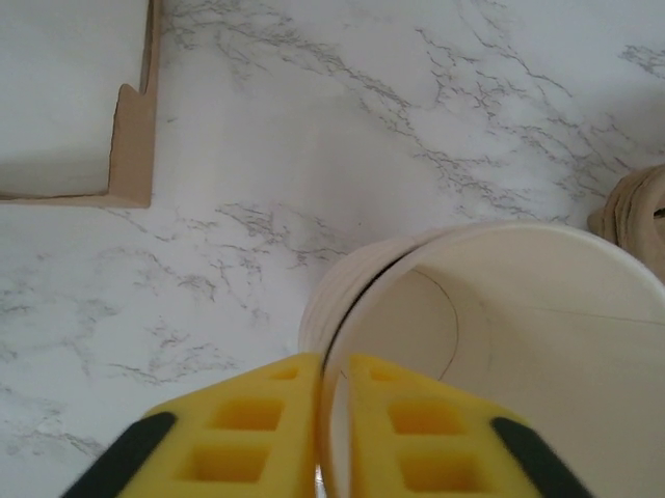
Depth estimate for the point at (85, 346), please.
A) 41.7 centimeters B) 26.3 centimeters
B
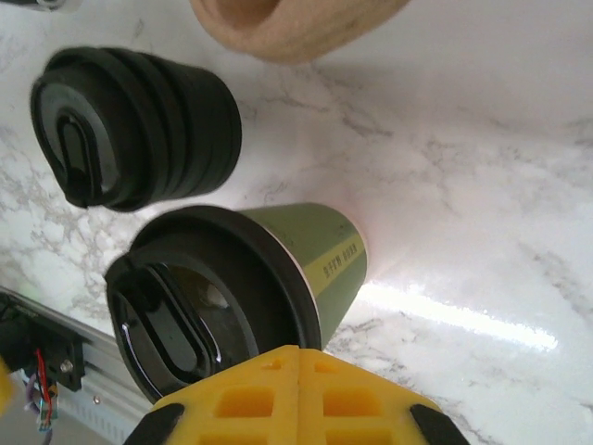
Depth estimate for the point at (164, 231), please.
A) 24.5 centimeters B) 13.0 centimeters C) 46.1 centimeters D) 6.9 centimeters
B
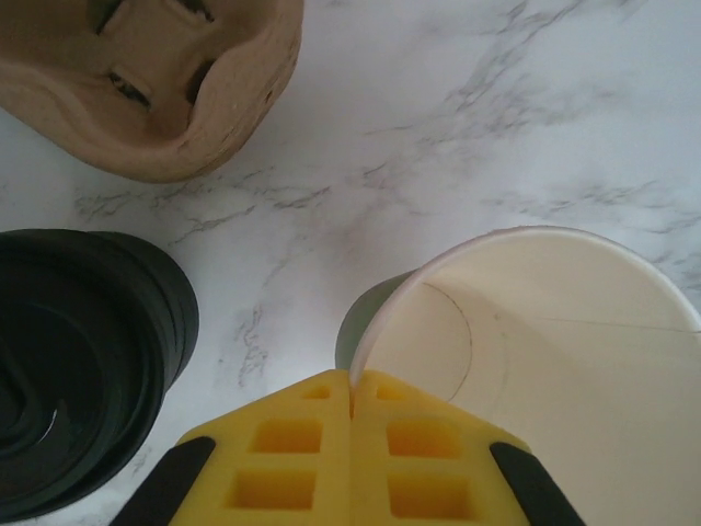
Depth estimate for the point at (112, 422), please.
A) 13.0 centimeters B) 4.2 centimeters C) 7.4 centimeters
A
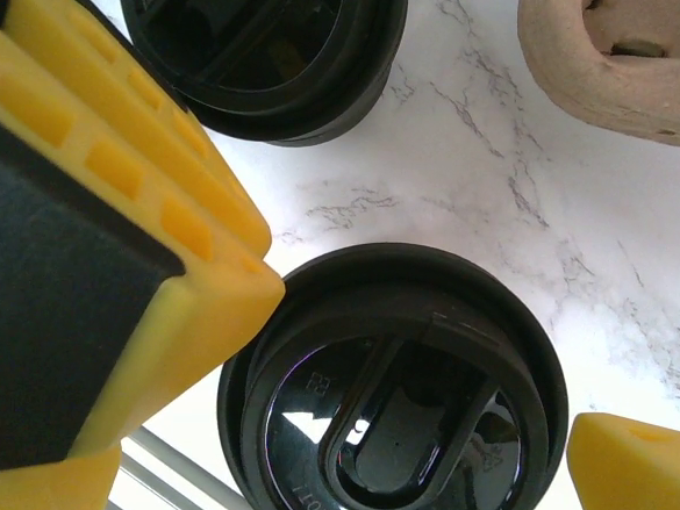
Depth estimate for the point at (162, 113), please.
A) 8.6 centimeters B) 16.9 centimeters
A
